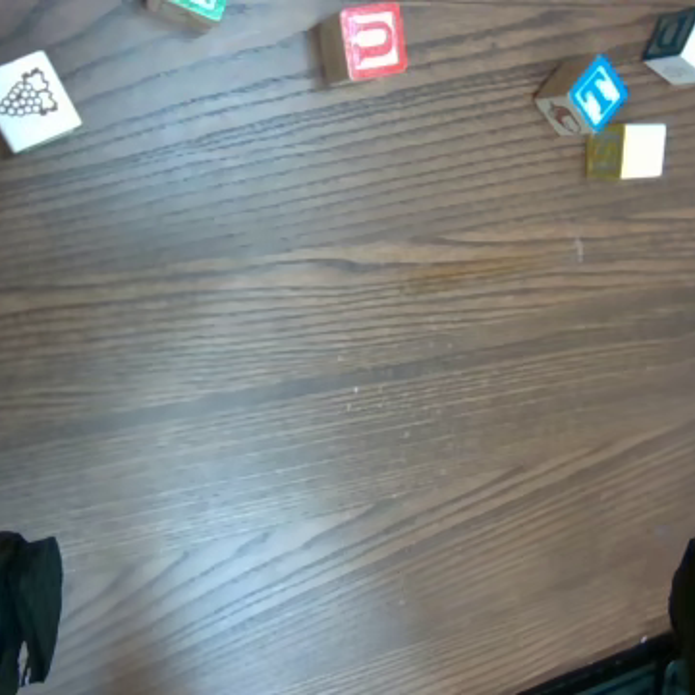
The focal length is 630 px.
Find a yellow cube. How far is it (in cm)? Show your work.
Pixel: (622, 147)
Endpoints: (626, 124), (626, 178)
Apparent size = 178 - 124 = 54 px
Real size ~ 3.0 cm
Distance = focal length * real size / apparent size = 630 * 3.0 / 54 = 35.0 cm
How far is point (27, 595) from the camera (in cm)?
9.2
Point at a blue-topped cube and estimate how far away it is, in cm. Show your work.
Pixel: (583, 93)
Endpoints: (556, 70), (608, 122)
Apparent size = sqrt((608 - 556)**2 + (122 - 70)**2) = 74 px
Real size ~ 4.1 cm
Distance = focal length * real size / apparent size = 630 * 4.1 / 74 = 34.9 cm
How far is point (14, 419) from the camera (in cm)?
30.7
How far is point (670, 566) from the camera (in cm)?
52.7
